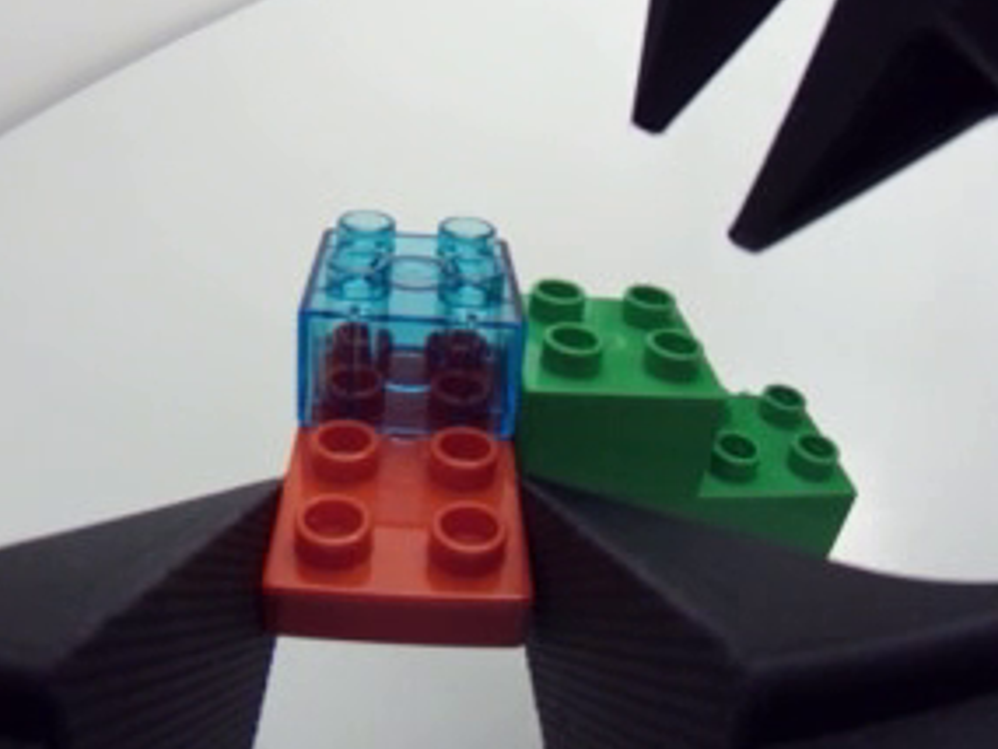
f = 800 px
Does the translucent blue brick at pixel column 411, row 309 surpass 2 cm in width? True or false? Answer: true
